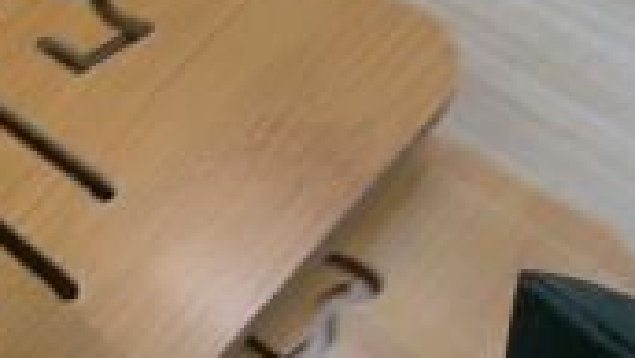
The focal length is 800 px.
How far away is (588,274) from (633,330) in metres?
0.044

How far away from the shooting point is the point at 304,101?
137mm

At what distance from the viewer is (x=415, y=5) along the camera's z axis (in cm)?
16.0

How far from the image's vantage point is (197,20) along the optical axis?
145 millimetres

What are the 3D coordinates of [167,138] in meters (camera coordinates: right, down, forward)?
(-0.025, -0.007, 0.134)

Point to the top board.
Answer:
[190, 105]

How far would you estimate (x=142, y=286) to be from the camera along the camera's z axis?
0.121 m

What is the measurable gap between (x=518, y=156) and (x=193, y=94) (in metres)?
0.056

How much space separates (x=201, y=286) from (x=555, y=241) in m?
0.055

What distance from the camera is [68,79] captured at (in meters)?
0.139

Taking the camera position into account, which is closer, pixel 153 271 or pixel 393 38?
pixel 153 271

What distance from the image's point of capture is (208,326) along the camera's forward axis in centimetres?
11.8

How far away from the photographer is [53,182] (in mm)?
129

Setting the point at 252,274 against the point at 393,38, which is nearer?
the point at 252,274

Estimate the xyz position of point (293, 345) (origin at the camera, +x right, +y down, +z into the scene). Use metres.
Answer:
(-0.004, 0.025, 0.124)

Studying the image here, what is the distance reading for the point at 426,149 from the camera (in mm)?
141
